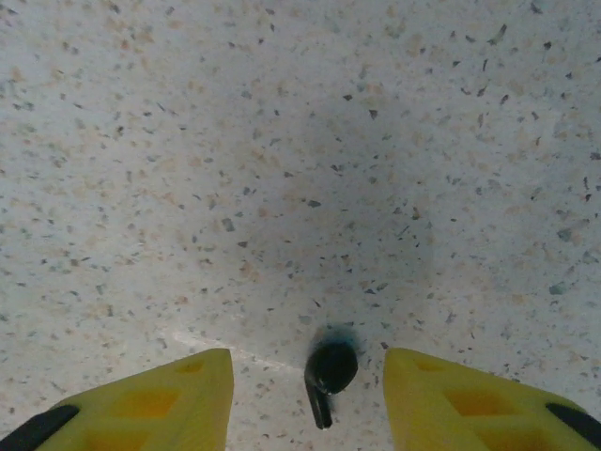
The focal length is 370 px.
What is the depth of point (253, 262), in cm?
12.0
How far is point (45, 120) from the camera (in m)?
0.117
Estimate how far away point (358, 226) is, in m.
0.113
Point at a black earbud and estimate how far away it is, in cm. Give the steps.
Position in the image: (331, 368)
Endpoints: (305, 370), (343, 389)
Size in the image = √((343 − 305)² + (389 − 370)²) = 42 px
Real size ≈ 1.3 cm
Depth = focal length × real size / size in the image = 370 × 1.3 / 42 = 11.5 cm
